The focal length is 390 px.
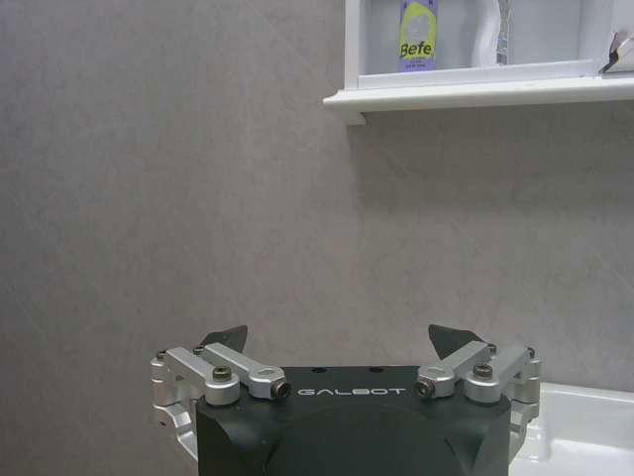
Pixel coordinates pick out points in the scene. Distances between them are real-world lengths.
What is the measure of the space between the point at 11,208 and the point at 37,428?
0.475 meters

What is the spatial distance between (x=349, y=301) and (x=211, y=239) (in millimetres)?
260

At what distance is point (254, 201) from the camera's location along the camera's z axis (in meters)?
0.643

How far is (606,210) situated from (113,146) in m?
0.791

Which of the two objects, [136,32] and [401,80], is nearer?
[401,80]

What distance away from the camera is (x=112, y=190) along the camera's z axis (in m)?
0.715

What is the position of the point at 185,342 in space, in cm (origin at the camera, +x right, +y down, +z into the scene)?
(-24.7, 18.4, 71.2)

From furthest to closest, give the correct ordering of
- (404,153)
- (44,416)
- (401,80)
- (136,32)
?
(44,416) > (136,32) > (404,153) > (401,80)

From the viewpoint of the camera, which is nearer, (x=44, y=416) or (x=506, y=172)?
(x=506, y=172)

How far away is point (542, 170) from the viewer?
1.703ft

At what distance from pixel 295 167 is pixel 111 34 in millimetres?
420

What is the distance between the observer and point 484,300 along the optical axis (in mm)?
557

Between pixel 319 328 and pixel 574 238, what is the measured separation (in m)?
0.390

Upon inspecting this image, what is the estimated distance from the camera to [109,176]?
2.339 feet

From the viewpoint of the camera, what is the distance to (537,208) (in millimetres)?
526

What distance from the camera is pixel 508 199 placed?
535 mm

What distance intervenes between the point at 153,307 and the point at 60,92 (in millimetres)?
441

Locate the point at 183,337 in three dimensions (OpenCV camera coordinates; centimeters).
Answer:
(-24.9, 17.4, 70.9)

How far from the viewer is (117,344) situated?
0.751 metres

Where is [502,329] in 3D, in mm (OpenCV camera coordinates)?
(263, 125, 554)

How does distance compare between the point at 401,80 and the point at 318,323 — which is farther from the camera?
the point at 318,323

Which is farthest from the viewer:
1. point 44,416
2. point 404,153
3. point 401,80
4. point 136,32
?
point 44,416

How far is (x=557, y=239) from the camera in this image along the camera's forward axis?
52.3cm
